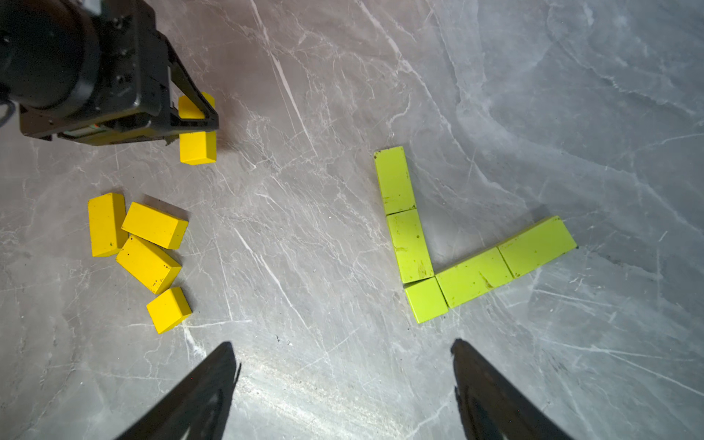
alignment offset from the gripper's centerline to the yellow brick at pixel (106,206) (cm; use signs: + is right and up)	-26.4, -2.5
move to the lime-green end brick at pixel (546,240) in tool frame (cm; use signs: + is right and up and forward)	+17.9, -2.9, +12.6
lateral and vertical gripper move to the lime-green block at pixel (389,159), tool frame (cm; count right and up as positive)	+4.3, +2.4
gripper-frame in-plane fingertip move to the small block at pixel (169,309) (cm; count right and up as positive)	-17.5, -10.0
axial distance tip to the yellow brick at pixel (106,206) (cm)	18.1
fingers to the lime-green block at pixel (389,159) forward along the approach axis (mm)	181
